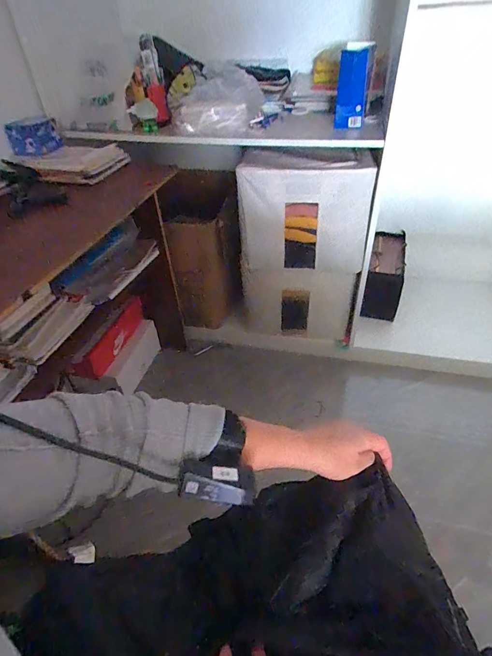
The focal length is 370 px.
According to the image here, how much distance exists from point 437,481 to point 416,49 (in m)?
1.142

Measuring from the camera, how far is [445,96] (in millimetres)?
1100

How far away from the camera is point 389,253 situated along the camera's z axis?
5.004 ft

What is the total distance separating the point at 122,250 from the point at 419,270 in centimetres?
125.9

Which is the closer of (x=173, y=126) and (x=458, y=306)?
(x=173, y=126)

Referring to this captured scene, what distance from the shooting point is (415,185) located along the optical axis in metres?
1.421

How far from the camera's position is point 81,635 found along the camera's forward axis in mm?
351

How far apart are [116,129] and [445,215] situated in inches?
49.41

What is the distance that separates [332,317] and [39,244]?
956mm

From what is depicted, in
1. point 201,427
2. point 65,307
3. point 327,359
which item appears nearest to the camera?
point 201,427

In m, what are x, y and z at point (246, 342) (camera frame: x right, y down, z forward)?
(0.003, 0.059, 1.494)

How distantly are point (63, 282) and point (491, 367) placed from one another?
4.825ft

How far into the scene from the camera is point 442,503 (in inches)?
40.40

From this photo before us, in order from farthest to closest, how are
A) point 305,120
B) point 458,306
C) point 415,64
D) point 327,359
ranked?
point 458,306 → point 327,359 → point 305,120 → point 415,64

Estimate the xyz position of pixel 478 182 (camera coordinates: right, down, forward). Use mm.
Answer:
(861, -539, 1372)

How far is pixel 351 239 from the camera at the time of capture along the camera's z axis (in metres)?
1.147

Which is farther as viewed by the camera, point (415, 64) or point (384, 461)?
point (415, 64)

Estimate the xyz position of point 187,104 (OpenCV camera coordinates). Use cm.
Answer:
(-15.7, -59.7, 98.9)

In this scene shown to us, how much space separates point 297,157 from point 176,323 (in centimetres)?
78.8

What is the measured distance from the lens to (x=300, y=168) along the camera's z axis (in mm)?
1011

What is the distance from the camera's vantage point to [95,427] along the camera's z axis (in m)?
0.315

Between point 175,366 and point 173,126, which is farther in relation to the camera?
point 175,366

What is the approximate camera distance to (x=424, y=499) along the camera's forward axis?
1033 mm
